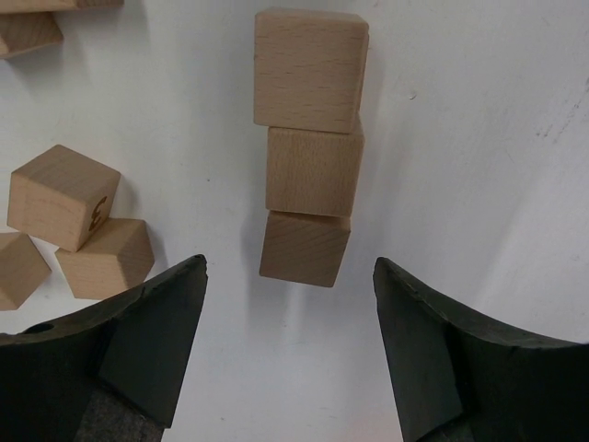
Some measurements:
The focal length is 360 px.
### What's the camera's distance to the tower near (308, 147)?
11 cm

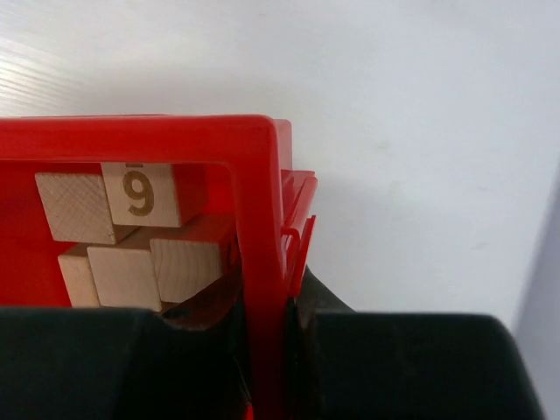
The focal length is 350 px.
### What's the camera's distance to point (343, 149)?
26 cm

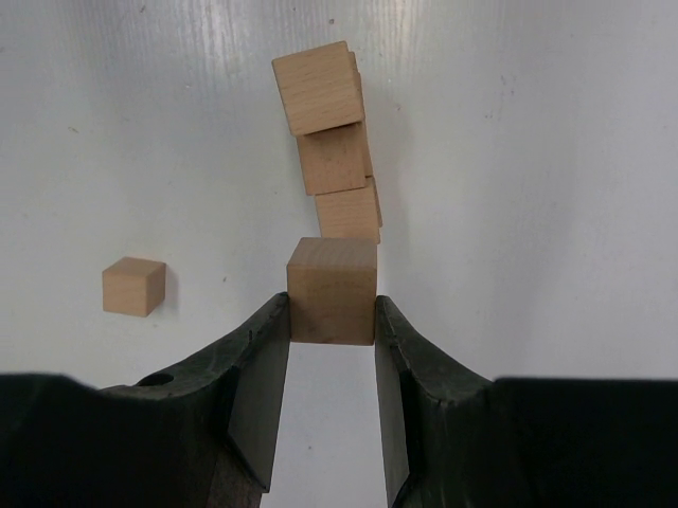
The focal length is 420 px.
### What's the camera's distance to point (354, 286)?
14 cm

